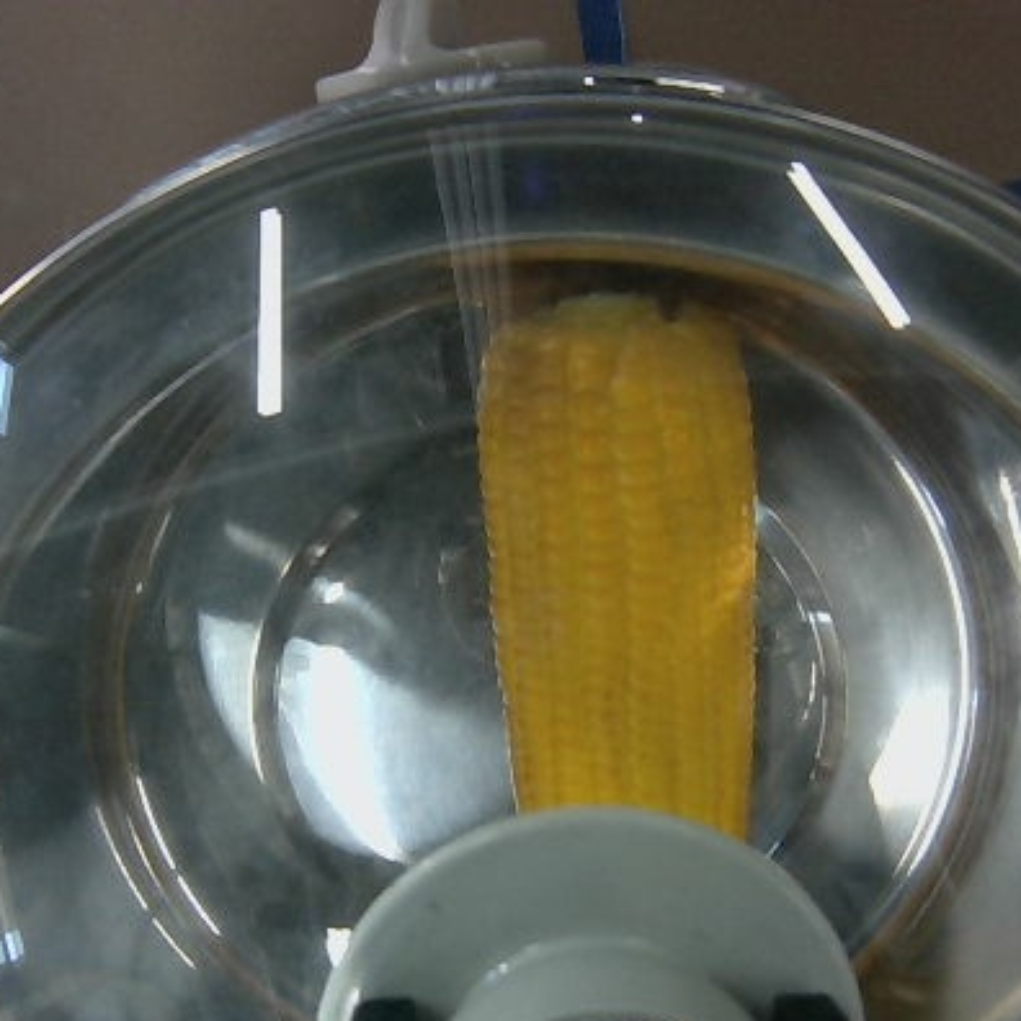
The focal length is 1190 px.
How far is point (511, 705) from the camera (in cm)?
23.1
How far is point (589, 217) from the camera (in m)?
0.17
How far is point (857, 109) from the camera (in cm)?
27.4
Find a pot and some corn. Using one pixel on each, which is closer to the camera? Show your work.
Pot: pixel (132, 694), depth ≈ 23.3 cm
Corn: pixel (614, 406), depth ≈ 20.1 cm
Compare the depths: 20.1 < 23.3
Closer: corn
